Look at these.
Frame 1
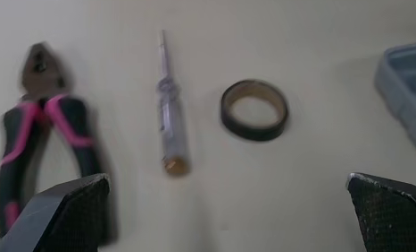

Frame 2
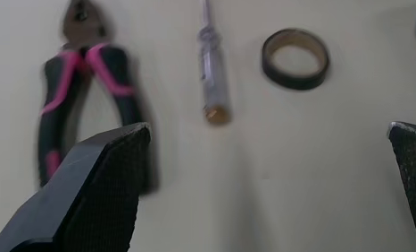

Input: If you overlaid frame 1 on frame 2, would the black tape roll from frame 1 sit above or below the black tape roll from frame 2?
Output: below
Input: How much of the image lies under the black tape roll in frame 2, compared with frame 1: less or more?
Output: more
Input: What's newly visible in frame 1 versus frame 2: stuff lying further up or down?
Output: up
